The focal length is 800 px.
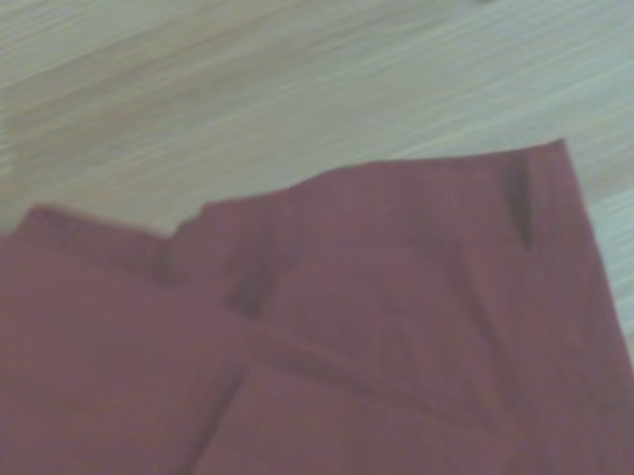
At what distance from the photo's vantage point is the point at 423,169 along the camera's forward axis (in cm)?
26.8

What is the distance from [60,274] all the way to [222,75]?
90 mm

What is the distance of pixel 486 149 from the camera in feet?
0.879

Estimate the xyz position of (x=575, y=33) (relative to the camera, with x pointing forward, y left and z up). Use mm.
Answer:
(279, -90, 72)

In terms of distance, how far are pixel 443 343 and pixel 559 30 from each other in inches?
4.73

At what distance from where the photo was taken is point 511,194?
0.856 feet

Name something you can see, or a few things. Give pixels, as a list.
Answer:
- cloth (366, 374)

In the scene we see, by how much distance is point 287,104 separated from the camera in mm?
287

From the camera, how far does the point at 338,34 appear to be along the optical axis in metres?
0.294

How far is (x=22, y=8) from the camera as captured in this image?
1.053ft

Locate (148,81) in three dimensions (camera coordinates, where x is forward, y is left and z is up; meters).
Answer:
(0.299, 0.062, 0.057)

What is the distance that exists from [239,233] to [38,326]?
7.0 cm

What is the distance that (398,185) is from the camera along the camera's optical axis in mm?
267

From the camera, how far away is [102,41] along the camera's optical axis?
310 millimetres
